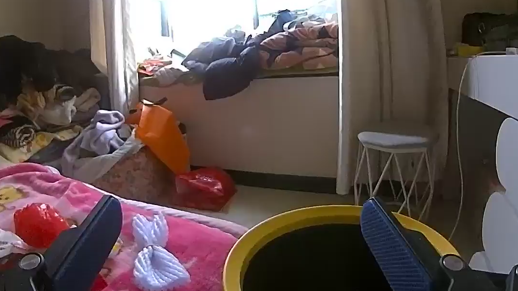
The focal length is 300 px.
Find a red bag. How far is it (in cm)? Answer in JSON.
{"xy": [208, 187], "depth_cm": 155.0}
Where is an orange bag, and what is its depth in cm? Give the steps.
Pixel: (157, 130)
Edge pixels: (138, 109), (189, 158)
Apparent size = √((189 - 138)² + (158 - 109)²) = 71 px
True size ≈ 40.9 cm
Distance from the camera = focal length × true size / apparent size = 300 × 40.9 / 71 = 172.8 cm
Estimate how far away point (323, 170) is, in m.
1.550
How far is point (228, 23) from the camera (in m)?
2.389
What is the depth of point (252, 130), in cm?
168.2
